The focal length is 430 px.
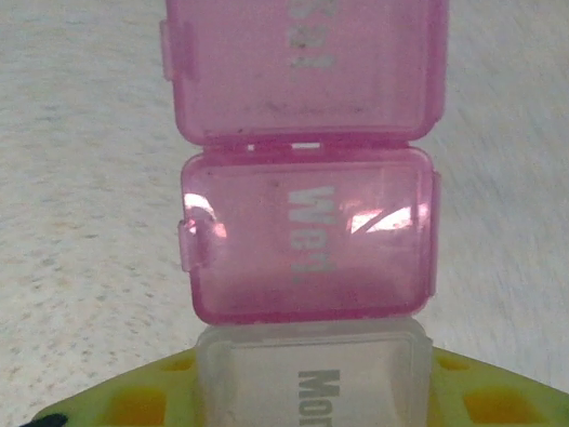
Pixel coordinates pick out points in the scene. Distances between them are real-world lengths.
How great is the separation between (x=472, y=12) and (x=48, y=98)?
1.065 ft

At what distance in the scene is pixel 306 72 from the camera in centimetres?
7.5

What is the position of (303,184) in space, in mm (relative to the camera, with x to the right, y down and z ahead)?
(4, -6, 80)

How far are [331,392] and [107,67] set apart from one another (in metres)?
0.297

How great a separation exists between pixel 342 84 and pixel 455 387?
5.6 cm

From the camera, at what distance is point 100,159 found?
28.3 cm

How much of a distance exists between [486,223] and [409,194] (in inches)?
9.11

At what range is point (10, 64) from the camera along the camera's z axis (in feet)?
0.985

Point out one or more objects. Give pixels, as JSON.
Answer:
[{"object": "clear-and-pink pill box", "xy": [306, 239]}]

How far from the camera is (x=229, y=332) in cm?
7.6

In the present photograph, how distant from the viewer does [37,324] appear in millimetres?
253

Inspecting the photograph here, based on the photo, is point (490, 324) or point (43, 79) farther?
point (43, 79)

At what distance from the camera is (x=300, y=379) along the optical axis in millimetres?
73

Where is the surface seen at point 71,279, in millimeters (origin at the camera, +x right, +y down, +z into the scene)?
(-127, 40, 261)

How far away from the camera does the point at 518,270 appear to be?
0.272 m

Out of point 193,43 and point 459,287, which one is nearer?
point 193,43

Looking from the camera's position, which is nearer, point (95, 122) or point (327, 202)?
point (327, 202)

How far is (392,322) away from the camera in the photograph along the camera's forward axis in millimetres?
77
